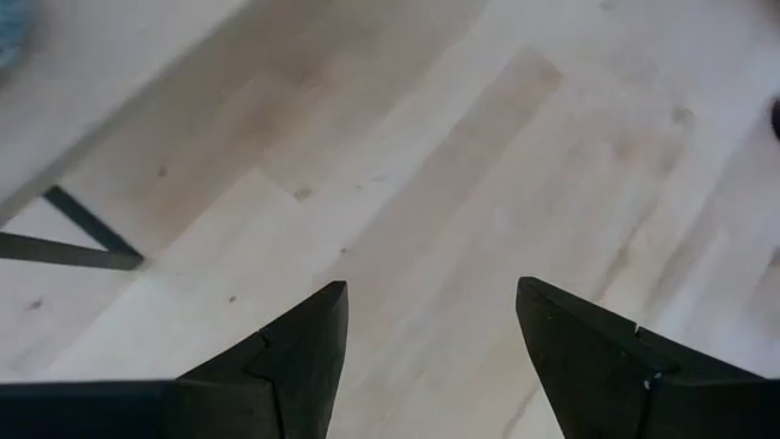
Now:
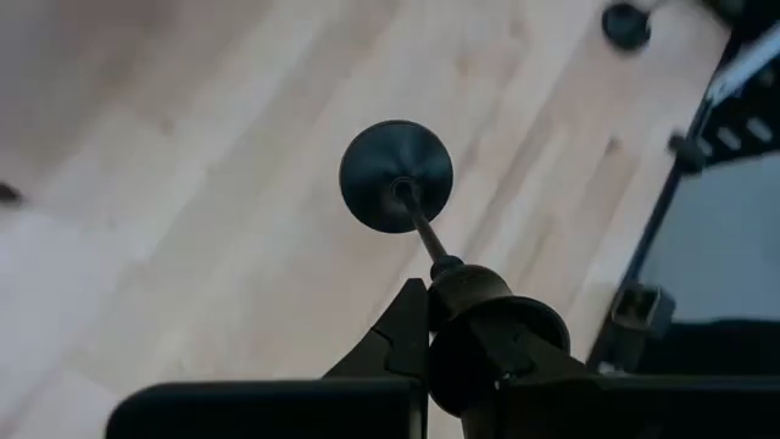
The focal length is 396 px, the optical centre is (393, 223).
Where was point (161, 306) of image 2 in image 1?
hidden
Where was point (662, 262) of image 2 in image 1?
out of view
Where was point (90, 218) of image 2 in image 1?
[213, 292]
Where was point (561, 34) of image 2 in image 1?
[726, 126]
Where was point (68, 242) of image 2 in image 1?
[186, 317]
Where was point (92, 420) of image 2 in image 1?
out of view
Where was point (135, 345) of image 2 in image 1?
out of view
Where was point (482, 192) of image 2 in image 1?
[632, 300]
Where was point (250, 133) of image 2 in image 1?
[393, 209]
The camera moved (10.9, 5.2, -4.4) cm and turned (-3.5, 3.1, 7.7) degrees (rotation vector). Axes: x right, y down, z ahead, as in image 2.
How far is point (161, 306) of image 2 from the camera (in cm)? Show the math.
Same point in image 1: hidden, so can't triangulate
Depth by eye ≈ 32.0 cm
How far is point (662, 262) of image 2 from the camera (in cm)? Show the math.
Same point in image 1: out of view, so can't triangulate
Depth by eye ≈ 46.5 cm
